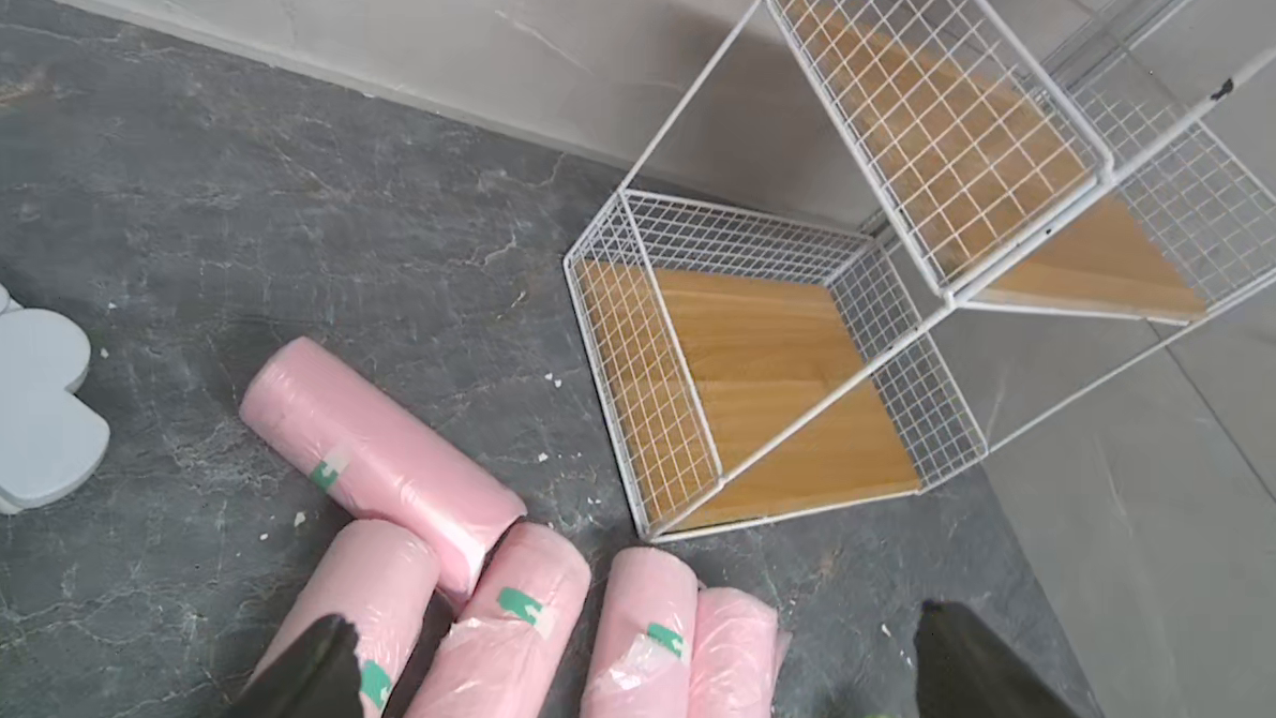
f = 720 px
est. length of the longer pink roll at (384, 464)	12.8 centimetres
the longer pink roll at (384, 464) camera range	32.8 centimetres
